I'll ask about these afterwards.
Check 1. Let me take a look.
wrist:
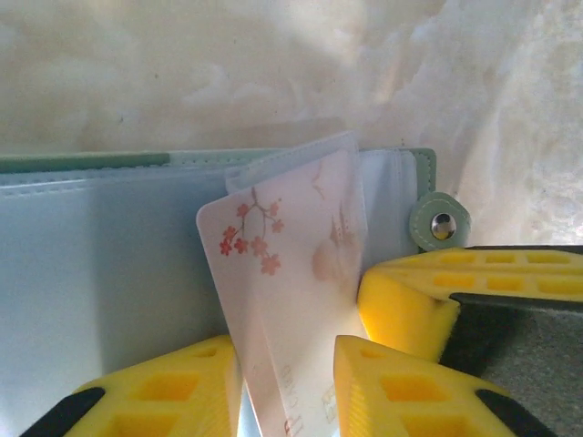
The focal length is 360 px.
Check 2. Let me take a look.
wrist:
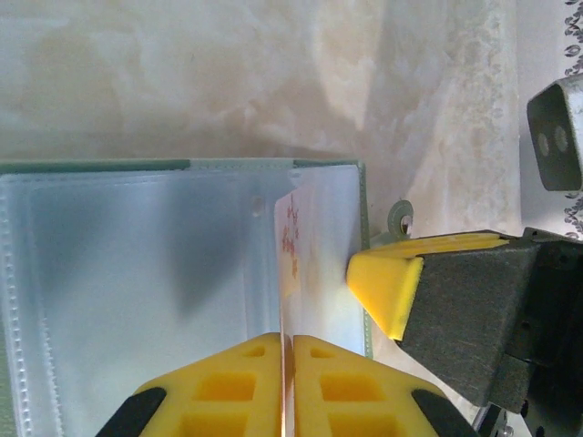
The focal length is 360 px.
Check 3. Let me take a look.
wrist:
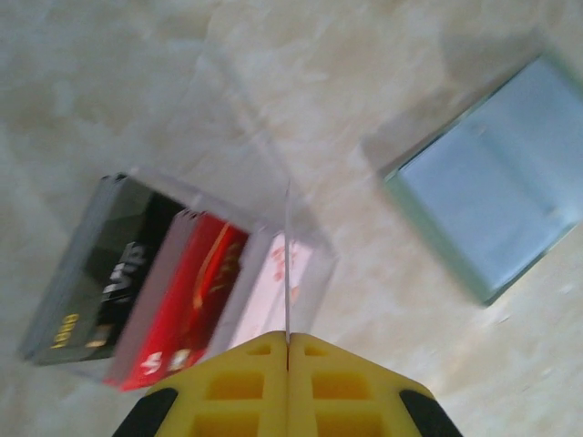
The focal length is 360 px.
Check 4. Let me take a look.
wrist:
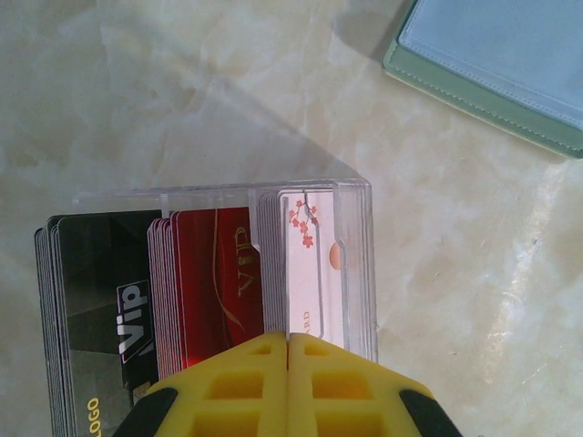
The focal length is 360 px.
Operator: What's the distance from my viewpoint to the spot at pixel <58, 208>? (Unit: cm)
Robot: 20.4 cm
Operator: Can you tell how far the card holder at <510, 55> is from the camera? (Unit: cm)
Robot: 16.2 cm
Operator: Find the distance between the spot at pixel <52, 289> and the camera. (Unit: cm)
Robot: 11.8 cm
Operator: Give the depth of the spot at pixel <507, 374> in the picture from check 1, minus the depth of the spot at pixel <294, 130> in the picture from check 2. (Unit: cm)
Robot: -6.6 cm
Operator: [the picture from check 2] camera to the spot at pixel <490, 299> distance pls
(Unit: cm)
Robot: 12.2 cm
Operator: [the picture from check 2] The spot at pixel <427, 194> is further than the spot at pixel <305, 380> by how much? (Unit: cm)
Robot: 17.2 cm
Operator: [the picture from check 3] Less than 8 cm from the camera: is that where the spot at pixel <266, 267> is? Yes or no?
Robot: no
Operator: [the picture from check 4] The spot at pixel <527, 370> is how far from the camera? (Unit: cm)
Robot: 17.8 cm
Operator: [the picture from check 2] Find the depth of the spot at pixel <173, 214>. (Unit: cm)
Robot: 10.5 cm
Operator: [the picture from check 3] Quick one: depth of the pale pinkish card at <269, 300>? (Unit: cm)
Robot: 19.4 cm
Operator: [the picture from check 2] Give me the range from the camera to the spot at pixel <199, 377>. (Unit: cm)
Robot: 6.9 cm
